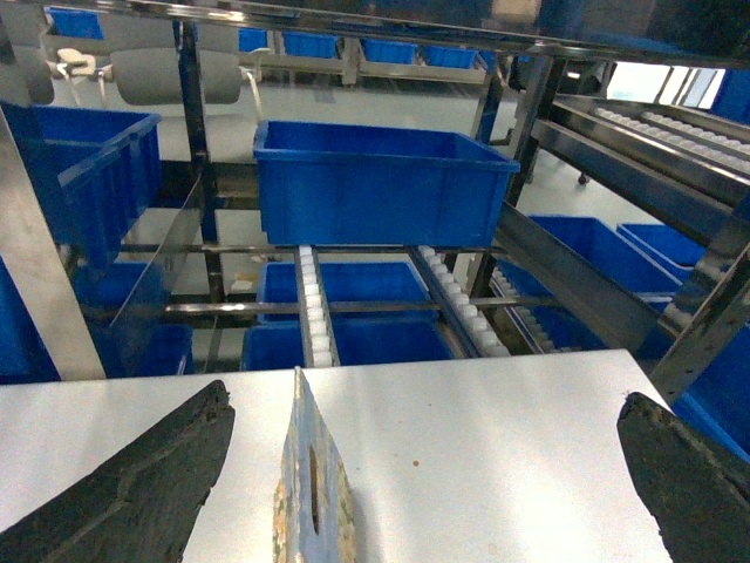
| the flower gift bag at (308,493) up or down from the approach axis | down |
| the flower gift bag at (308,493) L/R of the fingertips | left |
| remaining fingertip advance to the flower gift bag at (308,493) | 0.069 m |
